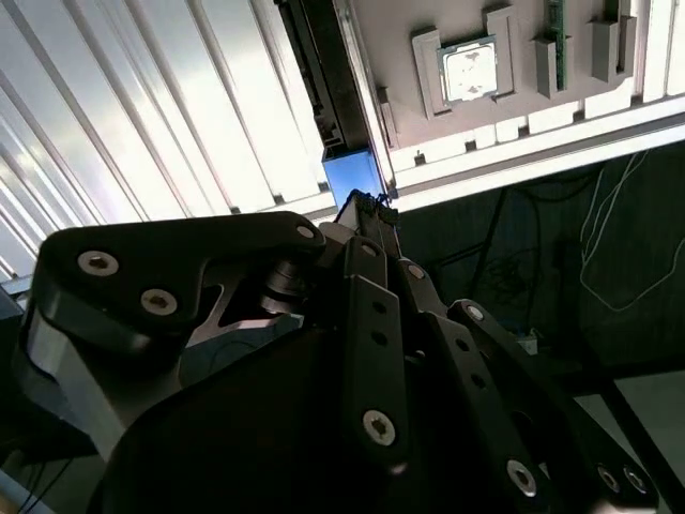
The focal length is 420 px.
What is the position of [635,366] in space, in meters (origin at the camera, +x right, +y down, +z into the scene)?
(1.130, 0.429, 1.608)

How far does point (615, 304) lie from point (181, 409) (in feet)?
5.553

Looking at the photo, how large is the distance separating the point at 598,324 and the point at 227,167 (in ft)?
5.116

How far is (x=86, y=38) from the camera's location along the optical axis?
28.9cm

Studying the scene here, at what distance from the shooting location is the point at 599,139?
0.320 m

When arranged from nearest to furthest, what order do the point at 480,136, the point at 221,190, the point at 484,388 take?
the point at 484,388 < the point at 480,136 < the point at 221,190

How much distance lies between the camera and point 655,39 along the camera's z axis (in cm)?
27.9

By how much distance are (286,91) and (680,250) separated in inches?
59.92

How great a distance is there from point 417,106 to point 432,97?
0.014 m

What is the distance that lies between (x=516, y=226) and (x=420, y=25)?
44.03 inches

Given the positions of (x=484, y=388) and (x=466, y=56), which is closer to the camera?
(x=484, y=388)

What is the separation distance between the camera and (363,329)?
0.085m

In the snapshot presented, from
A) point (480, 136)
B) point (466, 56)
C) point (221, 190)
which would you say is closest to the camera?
point (466, 56)

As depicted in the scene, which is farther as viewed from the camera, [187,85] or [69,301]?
[187,85]

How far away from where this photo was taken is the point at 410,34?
10.87 inches

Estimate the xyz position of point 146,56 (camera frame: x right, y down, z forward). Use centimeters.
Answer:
(-13.7, -14.0, 29.5)

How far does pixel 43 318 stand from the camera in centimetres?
7.0

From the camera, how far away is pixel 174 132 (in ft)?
1.065

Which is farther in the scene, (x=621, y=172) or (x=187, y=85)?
(x=621, y=172)

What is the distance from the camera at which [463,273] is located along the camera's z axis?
4.482 feet

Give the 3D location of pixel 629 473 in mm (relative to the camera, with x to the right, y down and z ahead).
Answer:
(59, 44, 85)

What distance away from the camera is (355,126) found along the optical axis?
0.165m

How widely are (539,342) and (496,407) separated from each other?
1635 millimetres
